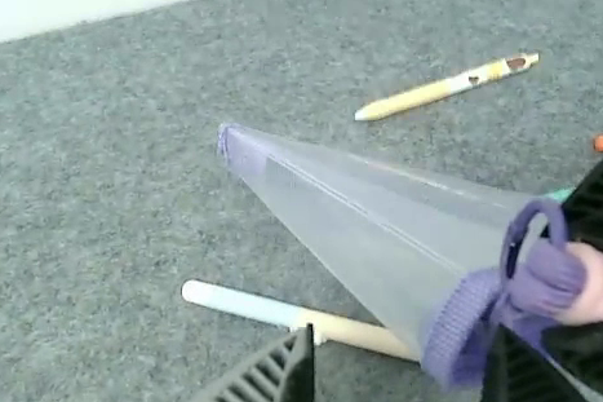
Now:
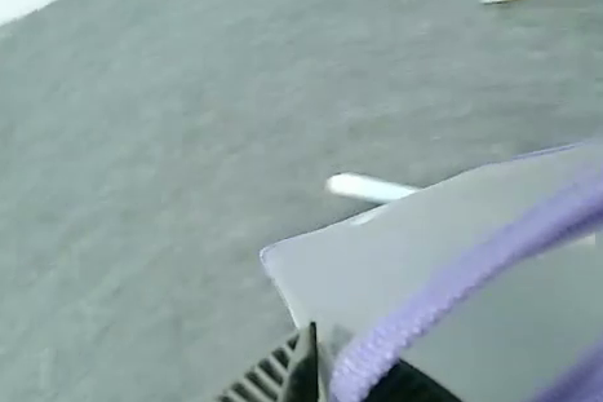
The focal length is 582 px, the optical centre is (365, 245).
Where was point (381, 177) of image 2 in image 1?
[235, 286]
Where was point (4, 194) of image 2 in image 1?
out of view
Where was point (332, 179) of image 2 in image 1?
[187, 284]
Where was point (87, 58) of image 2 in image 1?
out of view
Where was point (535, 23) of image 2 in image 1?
[397, 144]
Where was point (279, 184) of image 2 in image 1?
[120, 288]
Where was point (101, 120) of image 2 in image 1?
out of view
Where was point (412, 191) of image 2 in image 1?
[267, 303]
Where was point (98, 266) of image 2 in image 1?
out of view
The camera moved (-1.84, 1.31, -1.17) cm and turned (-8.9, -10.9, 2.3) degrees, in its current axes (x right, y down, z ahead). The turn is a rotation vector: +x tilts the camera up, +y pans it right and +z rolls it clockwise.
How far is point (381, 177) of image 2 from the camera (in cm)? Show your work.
In image 1: (235, 286)
Lens distortion: small
With the camera's turn undone = (235, 286) rotated by (8.9, 10.9, -2.3) degrees = (348, 198)
Shift in x = 348 - 381 = -33 px
Pixels from centre = 348 - 365 = -17 px
Depth = (focal length * move right - pixels from centre * move ahead) / shift = (582 * (-1.84) - (-17) * (-1.17)) / (-33) = (-1070.88 - 19.89) / (-33) = -1090.77 / (-33) = 33.1 cm
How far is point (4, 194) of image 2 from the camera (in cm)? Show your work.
In image 1: out of view, so can't triangulate
Depth ~ 38.0 cm
